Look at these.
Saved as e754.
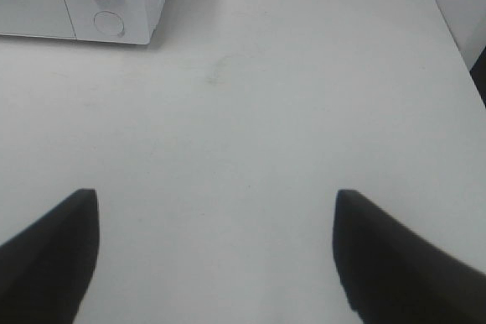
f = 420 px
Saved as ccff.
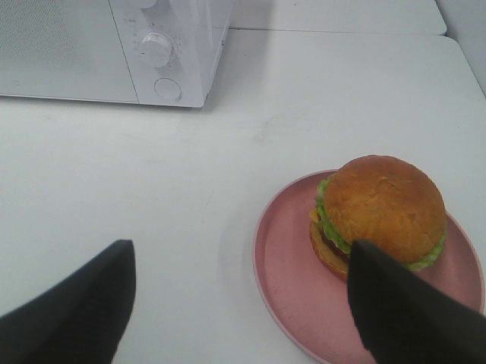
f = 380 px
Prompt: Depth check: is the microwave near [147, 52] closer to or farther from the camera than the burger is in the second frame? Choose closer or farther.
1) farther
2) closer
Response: 1) farther

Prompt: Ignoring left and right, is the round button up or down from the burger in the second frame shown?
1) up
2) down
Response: 1) up

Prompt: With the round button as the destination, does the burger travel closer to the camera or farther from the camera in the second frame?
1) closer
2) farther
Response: 2) farther

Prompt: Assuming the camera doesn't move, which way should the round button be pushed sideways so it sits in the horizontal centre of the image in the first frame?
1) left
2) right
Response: 2) right

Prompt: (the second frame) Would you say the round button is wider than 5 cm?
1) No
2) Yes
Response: 1) No

